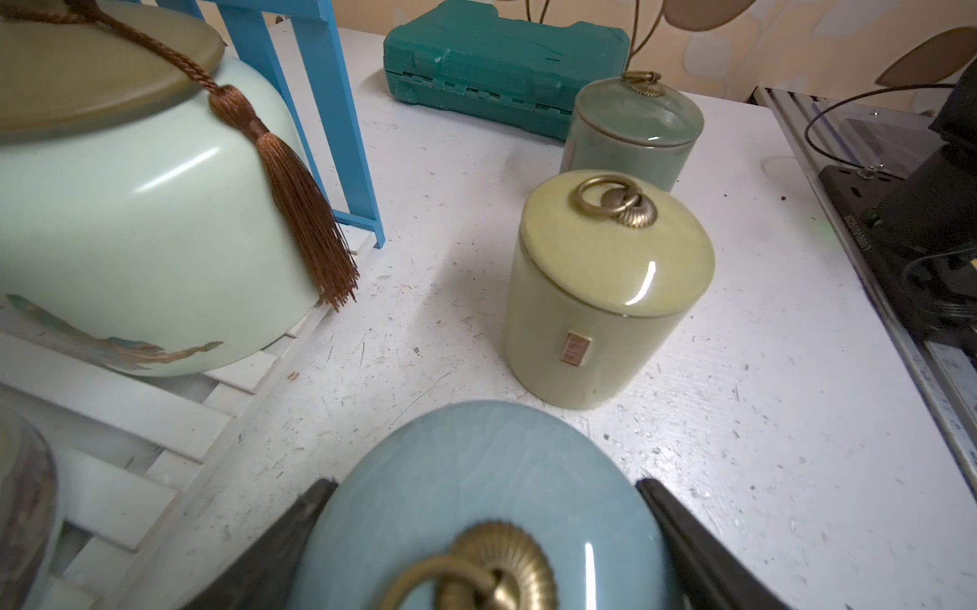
Input: Suppose the brown tassel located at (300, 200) and a cup placed at the exact middle of the image trade positions. Which way does the brown tassel travel, left or right?
Output: right
Input: In the picture, if the yellow-green canister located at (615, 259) slid a little to the left, would the sideways gap between the yellow-green canister and the brown tassel widen?
Output: no
Input: If the gripper pulled the yellow-green canister sideways toward itself, which way would the yellow-green canister slide, right or left, from the camera's view?
Output: left
